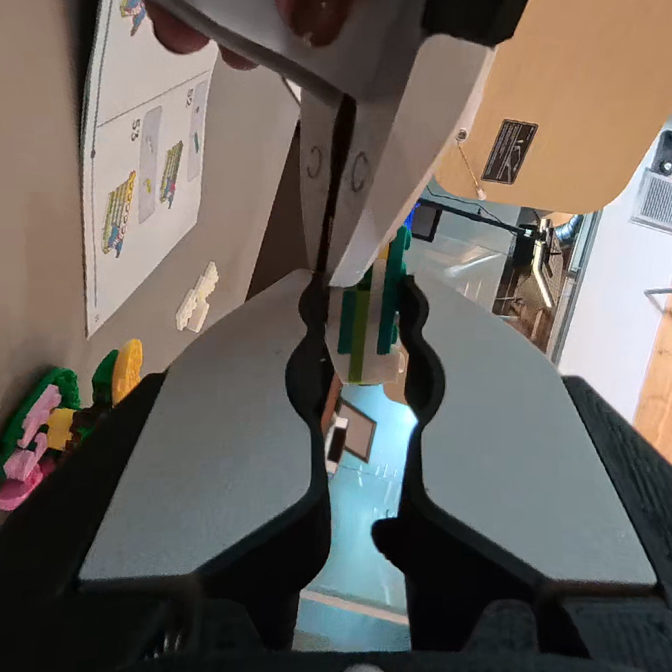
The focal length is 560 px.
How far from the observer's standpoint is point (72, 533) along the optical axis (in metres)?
0.072

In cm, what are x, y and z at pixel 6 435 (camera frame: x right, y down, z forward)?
(-11.7, 3.5, 20.9)

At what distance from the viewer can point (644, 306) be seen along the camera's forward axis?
398.4 cm

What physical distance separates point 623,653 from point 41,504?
71 millimetres

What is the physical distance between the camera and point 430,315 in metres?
0.108

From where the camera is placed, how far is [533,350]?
0.322 ft

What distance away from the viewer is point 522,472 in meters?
0.076

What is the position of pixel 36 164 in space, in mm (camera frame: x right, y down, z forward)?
(-94, -55, 181)

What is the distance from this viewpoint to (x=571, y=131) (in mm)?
561

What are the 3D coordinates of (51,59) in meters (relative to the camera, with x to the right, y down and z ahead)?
(-0.086, -0.085, 0.173)

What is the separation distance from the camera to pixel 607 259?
13.128 feet

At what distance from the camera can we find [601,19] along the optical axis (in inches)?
19.06

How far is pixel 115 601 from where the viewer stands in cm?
6.5
